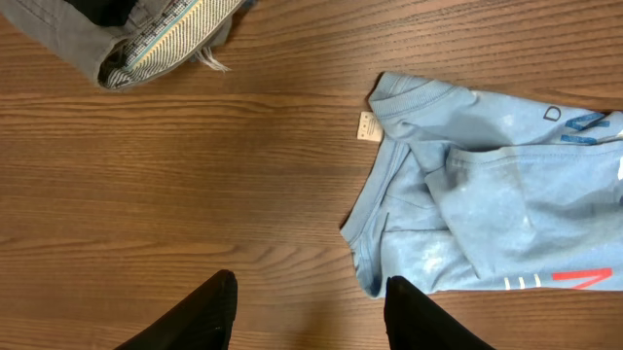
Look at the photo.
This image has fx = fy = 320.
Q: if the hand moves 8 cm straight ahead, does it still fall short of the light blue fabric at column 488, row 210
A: yep
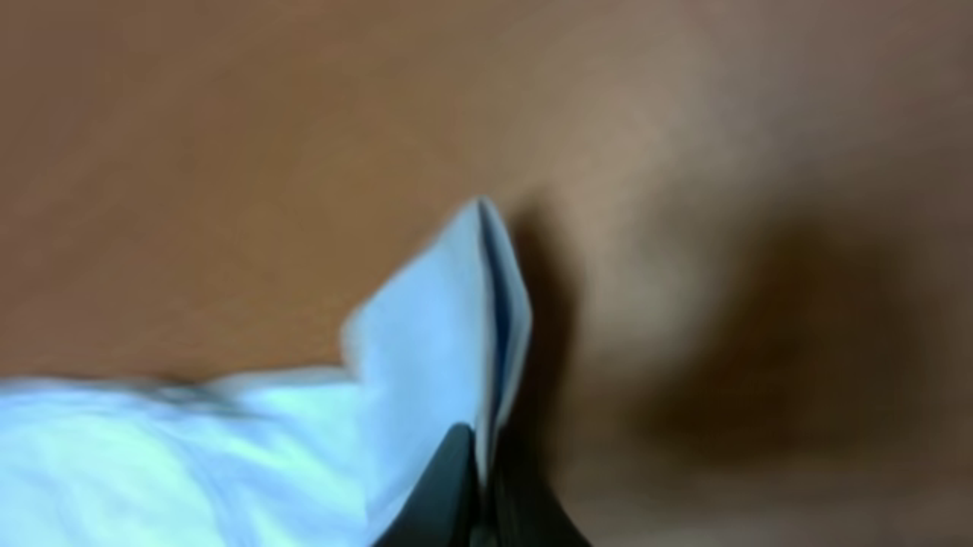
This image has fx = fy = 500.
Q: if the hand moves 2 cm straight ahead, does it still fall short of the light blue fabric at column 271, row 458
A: yep
